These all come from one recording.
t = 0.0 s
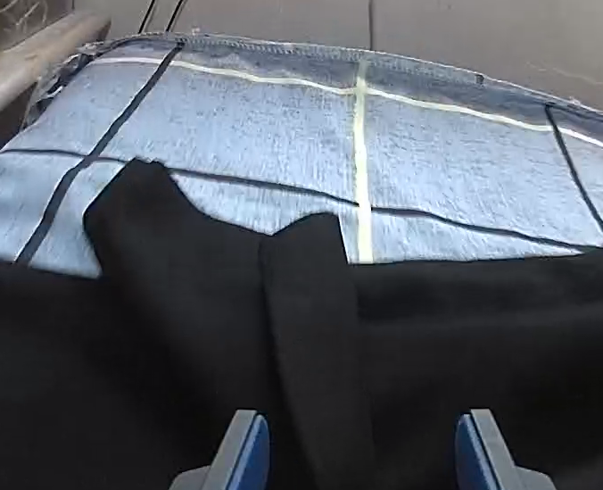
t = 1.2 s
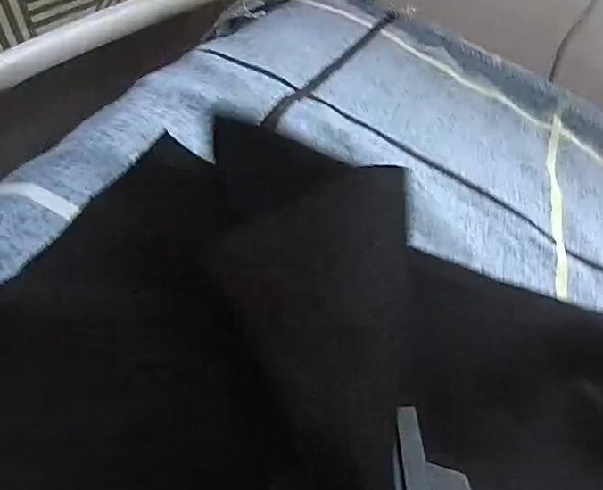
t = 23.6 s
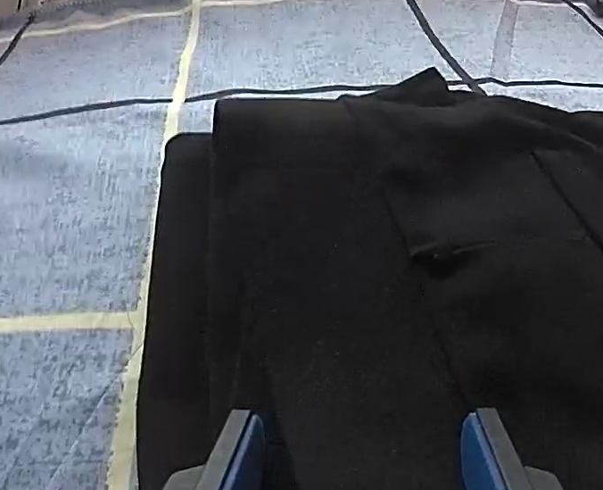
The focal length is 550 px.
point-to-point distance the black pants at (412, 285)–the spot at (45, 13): 43.9 cm
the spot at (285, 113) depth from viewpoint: 20.4 cm
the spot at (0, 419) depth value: 15.1 cm
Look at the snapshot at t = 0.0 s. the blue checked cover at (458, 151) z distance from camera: 37.8 cm
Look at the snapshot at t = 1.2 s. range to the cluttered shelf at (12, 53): 26.7 cm
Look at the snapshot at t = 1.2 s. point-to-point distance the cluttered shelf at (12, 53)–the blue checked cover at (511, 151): 31.5 cm
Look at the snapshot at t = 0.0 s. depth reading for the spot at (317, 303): 19.8 cm
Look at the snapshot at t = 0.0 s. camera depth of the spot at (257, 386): 17.6 cm
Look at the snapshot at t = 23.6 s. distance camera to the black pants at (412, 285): 15.3 cm
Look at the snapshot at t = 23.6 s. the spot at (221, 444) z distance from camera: 10.1 cm
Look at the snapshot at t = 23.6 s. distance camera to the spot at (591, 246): 16.2 cm
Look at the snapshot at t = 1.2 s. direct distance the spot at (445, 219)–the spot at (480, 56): 23.0 cm
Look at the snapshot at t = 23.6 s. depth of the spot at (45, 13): 42.5 cm
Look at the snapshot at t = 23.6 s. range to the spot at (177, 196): 20.3 cm
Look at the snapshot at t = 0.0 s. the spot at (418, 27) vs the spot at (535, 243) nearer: the spot at (535, 243)
